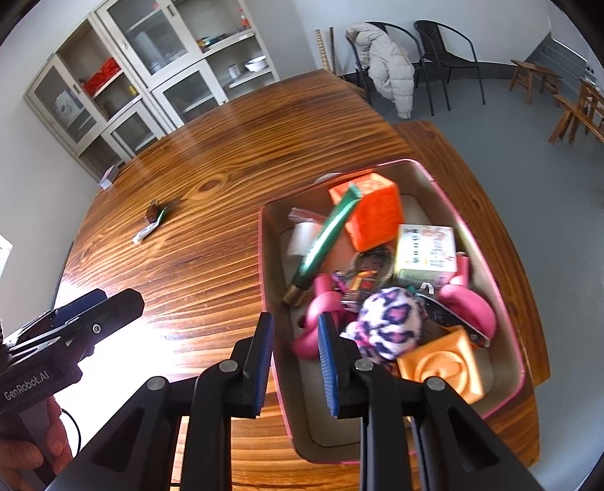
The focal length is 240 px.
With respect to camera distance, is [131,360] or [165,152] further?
[165,152]

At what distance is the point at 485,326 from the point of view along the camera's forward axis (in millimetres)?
142

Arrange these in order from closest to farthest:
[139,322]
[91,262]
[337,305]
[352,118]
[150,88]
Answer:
[337,305] → [139,322] → [352,118] → [91,262] → [150,88]

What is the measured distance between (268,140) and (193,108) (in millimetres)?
1435

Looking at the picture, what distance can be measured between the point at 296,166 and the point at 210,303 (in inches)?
9.18

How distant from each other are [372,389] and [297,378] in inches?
5.81

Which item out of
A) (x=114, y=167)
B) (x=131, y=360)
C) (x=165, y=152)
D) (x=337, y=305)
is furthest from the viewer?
(x=114, y=167)

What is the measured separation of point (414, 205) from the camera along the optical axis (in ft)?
0.856

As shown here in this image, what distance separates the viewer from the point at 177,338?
25.8 centimetres

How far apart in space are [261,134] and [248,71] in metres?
1.449

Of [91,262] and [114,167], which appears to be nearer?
[91,262]

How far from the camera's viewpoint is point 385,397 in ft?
0.199

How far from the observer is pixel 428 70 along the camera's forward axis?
1.623 meters

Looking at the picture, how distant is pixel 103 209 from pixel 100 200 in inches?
4.77

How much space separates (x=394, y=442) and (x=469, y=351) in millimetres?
124

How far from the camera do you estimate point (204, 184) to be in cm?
41.5

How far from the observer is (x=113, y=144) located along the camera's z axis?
1.303 meters

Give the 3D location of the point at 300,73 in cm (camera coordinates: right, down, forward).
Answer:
(-0.1, -142.8, 164.0)

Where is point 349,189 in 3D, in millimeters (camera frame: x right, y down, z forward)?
(37, -44, 185)

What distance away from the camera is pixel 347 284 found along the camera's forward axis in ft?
0.657

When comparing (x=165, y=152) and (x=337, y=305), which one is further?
(x=165, y=152)

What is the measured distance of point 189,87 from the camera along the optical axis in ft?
4.214

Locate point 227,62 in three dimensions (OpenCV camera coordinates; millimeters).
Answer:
(-541, -1376, 1372)
